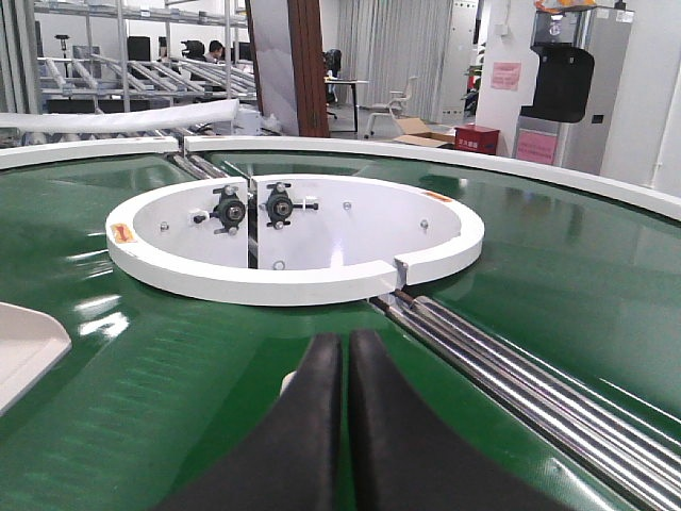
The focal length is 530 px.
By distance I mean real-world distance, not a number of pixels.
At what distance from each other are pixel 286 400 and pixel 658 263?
0.982 metres

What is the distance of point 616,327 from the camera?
0.682m

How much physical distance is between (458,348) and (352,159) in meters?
1.116

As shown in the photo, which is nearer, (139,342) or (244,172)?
(139,342)

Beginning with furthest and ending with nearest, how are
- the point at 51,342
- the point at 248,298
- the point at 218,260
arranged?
the point at 218,260
the point at 248,298
the point at 51,342

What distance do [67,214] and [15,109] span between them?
1620mm

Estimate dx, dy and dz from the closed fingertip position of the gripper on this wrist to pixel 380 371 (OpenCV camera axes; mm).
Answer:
(7, -6, -25)

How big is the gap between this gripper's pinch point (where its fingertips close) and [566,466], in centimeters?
40.2

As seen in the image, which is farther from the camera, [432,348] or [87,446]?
[432,348]

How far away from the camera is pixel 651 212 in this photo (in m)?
1.225

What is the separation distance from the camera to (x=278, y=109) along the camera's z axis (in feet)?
7.514

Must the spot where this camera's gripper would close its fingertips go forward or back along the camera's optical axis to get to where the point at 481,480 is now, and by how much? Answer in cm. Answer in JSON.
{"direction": "back", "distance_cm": 5.6}

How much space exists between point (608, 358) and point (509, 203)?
0.676 m

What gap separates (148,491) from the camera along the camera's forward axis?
39.5 centimetres

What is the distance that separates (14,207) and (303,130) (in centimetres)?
128.8

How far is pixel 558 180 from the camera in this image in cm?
145.7

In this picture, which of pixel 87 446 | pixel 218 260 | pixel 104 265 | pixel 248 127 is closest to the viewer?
pixel 87 446

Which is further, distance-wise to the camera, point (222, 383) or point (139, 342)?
point (139, 342)

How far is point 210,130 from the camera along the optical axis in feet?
6.741

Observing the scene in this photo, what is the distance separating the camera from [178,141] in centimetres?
153.7

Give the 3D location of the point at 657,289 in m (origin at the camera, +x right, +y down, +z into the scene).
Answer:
(0.473, 0.077, 0.804)

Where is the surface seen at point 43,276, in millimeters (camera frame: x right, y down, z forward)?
(-410, 53, 725)

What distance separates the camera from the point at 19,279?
28.01 inches

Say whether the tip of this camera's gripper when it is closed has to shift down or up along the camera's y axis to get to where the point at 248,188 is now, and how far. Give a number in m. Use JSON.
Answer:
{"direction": "up", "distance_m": 0.136}

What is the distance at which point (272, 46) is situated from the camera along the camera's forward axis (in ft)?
7.133

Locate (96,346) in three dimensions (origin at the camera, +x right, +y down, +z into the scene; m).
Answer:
(-0.265, 0.117, 0.570)

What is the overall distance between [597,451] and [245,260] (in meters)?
0.850
